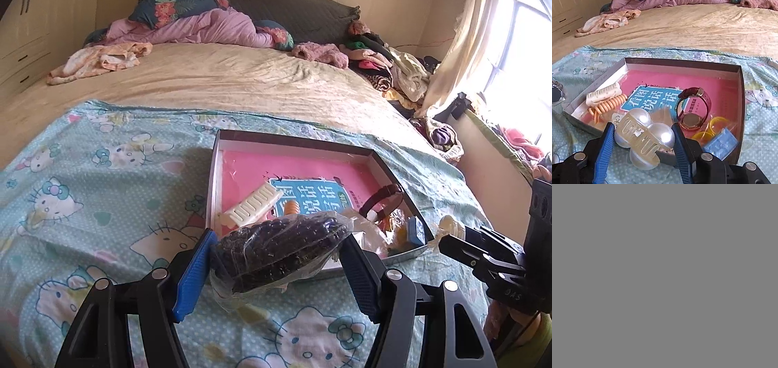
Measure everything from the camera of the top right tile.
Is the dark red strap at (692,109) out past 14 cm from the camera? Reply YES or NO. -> YES.
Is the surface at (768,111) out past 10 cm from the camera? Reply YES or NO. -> YES.
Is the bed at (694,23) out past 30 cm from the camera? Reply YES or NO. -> YES.
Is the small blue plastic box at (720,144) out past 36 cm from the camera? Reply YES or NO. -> NO.
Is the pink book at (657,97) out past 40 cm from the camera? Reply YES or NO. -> NO.
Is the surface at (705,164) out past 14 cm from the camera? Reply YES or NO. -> NO.
